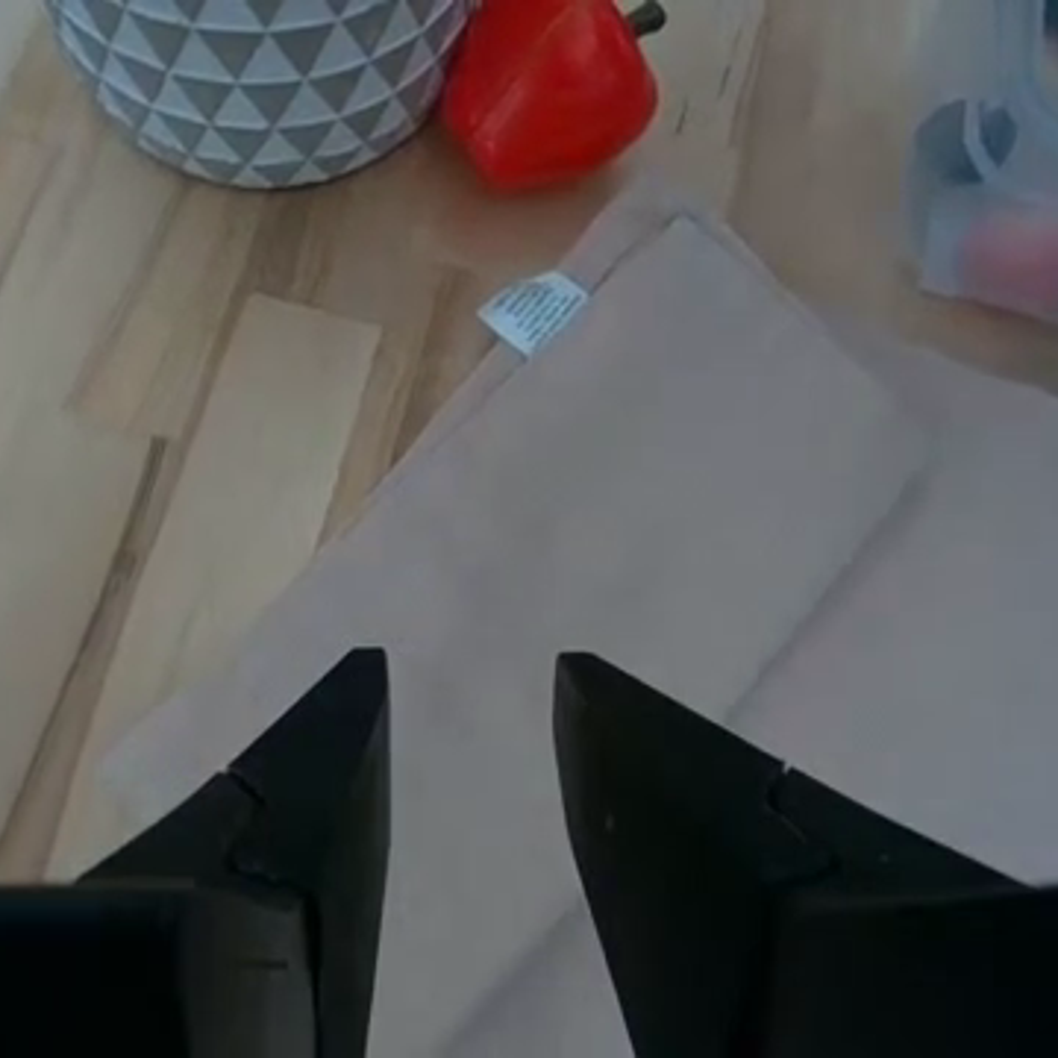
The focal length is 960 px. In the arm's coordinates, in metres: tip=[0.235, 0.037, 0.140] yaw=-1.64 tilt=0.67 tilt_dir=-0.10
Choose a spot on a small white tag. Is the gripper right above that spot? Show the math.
Small white tag: pixel (536, 307)
Going straight down, the gripper lands at: (415, 786)
Gap right in the image ~ 0.035 m
Gap up in the image ~ 0.135 m
Image right, in the arm's axes = (cos(yaw), sin(yaw)) = (cos(-1.64), sin(-1.64)) = (-0.069, -0.998)
Image up, in the arm's axes = (-sin(yaw), cos(yaw)) = (0.998, -0.069)
Move = gap right * image right + gap up * image up = 0.035 * (-0.069, -0.998) + 0.135 * (0.998, -0.069) = (0.132, -0.044) m
Target = tip + move = (0.235, 0.037) + (0.132, -0.044) = (0.367, -0.007) m
Distance to move = sqrt(0.132**2 + (-0.044)**2) = 0.139 m
Lined up (within 0.02 m)? 0.139 >= 0.02, so no
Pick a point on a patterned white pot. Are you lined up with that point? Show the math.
Patterned white pot: pixel (268, 92)
Going straight down, the gripper lands at: (415, 786)
Gap right in the image ~ -0.040 m
Gap up in the image ~ 0.174 m
Image right, in the arm's axes = (cos(yaw), sin(yaw)) = (cos(-1.64), sin(-1.64)) = (-0.069, -0.998)
Image up, in the arm's axes = (-sin(yaw), cos(yaw)) = (0.998, -0.069)
Move = gap right * image right + gap up * image up = -0.040 * (-0.069, -0.998) + 0.174 * (0.998, -0.069) = (0.176, 0.028) m
Target = tip + move = (0.235, 0.037) + (0.176, 0.028) = (0.411, 0.065) m
Distance to move = sqrt(0.176**2 + 0.028**2) = 0.178 m
Lined up (within 0.02 m)? 0.178 >= 0.02, so no
